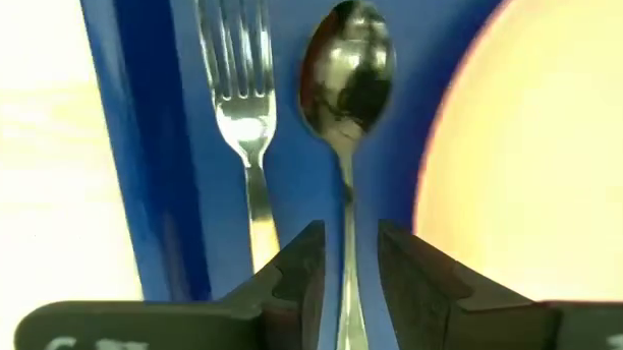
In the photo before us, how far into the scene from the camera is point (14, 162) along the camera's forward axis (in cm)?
11.9

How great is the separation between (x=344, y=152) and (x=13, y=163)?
122 mm

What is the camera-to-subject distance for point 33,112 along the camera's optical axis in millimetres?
116

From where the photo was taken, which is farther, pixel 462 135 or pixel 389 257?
pixel 462 135

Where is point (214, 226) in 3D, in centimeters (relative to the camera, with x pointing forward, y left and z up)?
(13.7, 4.0, -2.1)

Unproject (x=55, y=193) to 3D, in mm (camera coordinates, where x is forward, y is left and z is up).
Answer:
(124, 97, -7)

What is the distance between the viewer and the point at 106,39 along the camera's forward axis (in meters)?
0.095

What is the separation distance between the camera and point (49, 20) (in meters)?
0.110

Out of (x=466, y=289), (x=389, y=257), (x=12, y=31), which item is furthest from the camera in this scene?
(x=12, y=31)

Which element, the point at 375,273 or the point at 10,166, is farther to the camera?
the point at 375,273

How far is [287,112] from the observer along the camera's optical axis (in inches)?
5.10

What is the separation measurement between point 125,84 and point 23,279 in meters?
0.095

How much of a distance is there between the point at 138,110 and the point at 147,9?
0.032 meters

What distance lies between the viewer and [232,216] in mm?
137

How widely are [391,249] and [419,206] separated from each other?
53 millimetres

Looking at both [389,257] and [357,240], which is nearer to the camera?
[389,257]

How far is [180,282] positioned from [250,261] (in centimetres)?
2.9

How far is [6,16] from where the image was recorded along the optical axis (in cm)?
10.7

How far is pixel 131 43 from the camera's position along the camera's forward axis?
100 mm

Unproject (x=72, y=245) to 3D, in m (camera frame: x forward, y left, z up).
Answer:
(0.131, 0.095, -0.028)

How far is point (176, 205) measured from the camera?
123 millimetres

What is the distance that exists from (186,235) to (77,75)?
6.9 centimetres

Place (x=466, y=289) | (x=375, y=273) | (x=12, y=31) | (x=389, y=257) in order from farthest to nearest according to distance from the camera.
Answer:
1. (x=375, y=273)
2. (x=12, y=31)
3. (x=389, y=257)
4. (x=466, y=289)
